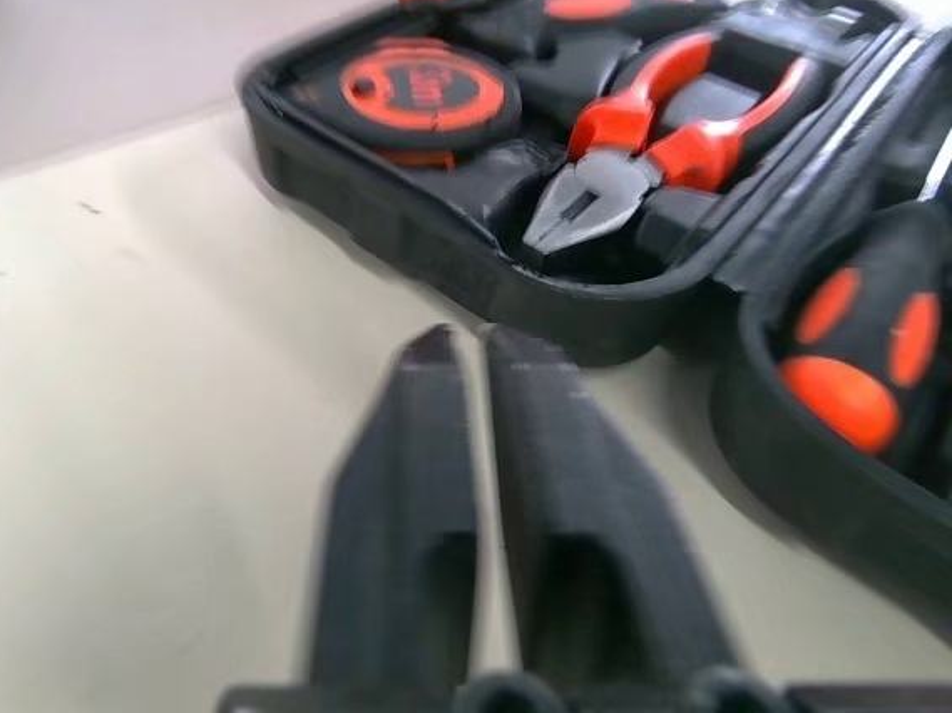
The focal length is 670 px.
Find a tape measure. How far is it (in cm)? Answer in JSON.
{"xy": [422, 101], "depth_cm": 18.5}
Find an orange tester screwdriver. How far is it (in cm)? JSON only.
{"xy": [869, 328], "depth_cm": 13.3}
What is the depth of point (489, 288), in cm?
15.0
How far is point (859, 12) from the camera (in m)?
0.258
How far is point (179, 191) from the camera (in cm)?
19.6
